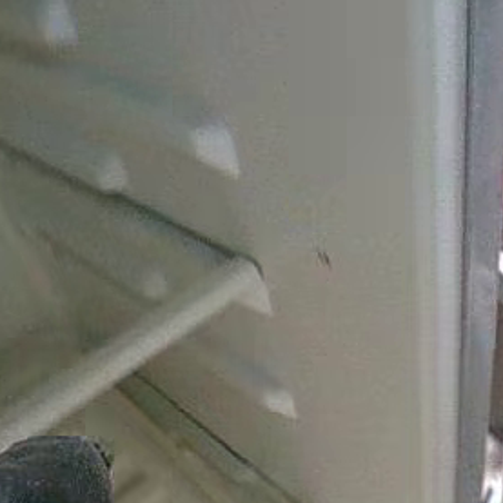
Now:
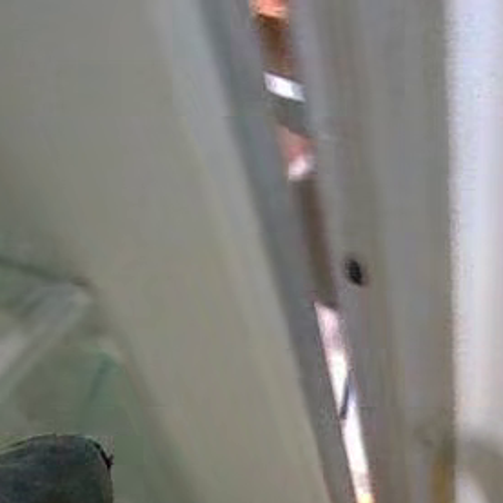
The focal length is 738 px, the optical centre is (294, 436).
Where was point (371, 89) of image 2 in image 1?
out of view
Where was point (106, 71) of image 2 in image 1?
[384, 478]
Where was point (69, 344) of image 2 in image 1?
out of view
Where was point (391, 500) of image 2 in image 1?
out of view
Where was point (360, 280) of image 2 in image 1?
out of view
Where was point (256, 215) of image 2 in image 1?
out of view
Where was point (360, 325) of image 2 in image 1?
out of view
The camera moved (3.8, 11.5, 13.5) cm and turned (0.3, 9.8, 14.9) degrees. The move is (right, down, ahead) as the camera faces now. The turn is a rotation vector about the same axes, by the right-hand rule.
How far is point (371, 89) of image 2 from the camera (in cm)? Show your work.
Same point in image 1: out of view, so can't triangulate
Depth by eye ≈ 17.3 cm
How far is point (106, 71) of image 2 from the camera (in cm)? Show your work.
Same point in image 1: (384, 478)
Lens distortion: small
Corrected for the turn = (384, 478) rotated by (-0.3, -9.8, -14.9) degrees = (267, 473)
Parallax in y = 473 - 71 = 402 px
Pixels from centre = 473 - 436 = 37 px
Depth = (focal length × move down - pixels from centre × move ahead) / parallax = (738 × 11.5 - 37 × 13.5) / 402 = (8487 - 499.5) / 402 = 7987.5 / 402 = 19.9 cm
